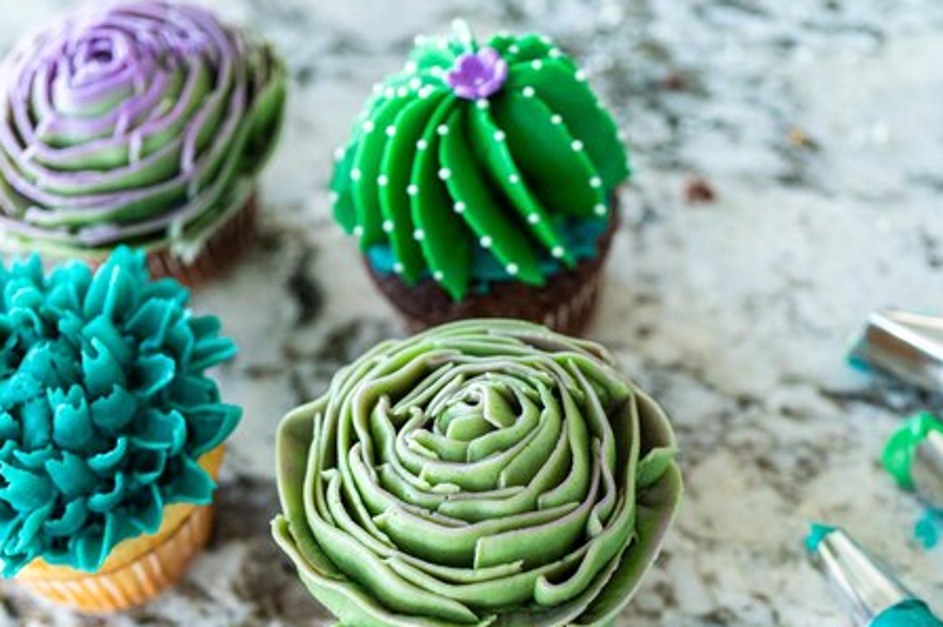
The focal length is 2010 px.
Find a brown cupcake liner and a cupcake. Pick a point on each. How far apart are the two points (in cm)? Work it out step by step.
Brown cupcake liner: at (508, 295), depth ≈ 53.5 cm
Cupcake: at (474, 506), depth ≈ 45.4 cm
Gap across the image ≈ 5.4 cm
Depth gap = 53.5 − 45.4 = 8.1 cm
Distance = √(gap across the image² + depth gap²) = √(5.4² + 8.1²) = 9.7 cm
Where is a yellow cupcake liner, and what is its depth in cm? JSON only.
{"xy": [131, 560], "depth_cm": 51.6}
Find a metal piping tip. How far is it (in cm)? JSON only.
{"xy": [929, 350], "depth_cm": 52.8}
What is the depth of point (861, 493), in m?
0.528
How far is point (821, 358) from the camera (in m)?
0.557
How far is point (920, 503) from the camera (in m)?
0.522
